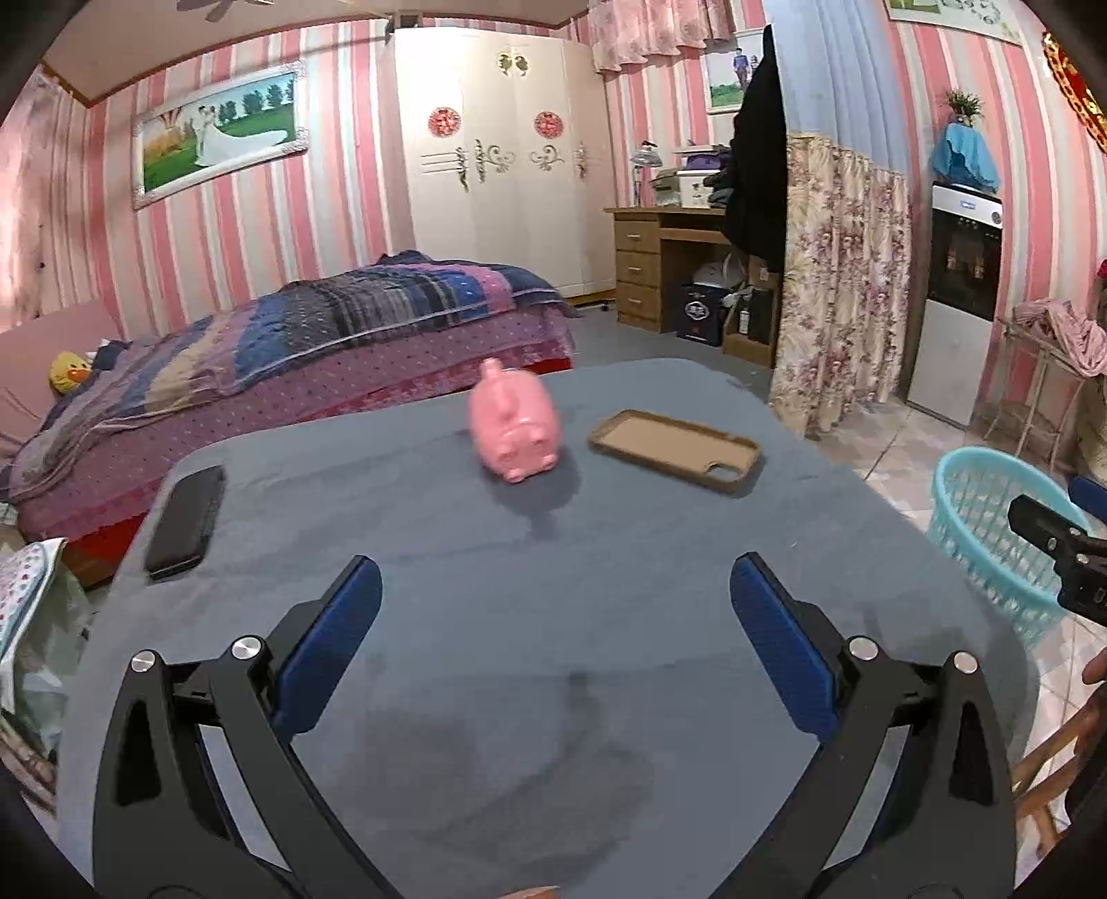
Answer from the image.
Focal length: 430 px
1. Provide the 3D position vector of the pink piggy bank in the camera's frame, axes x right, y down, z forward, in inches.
(-1.1, -0.2, 12.8)
